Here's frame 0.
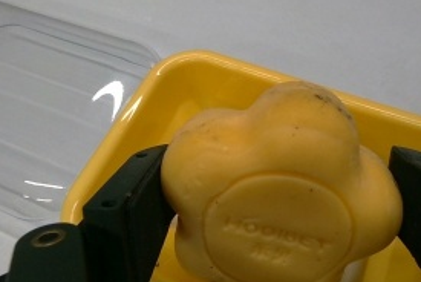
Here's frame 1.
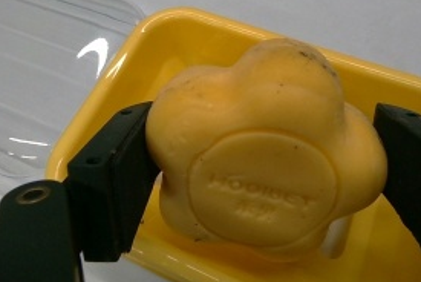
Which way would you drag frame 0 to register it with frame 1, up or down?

Up.

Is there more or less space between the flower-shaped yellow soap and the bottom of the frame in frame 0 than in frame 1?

Less.

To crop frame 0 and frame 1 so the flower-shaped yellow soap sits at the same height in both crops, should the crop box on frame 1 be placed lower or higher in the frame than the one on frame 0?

Higher.

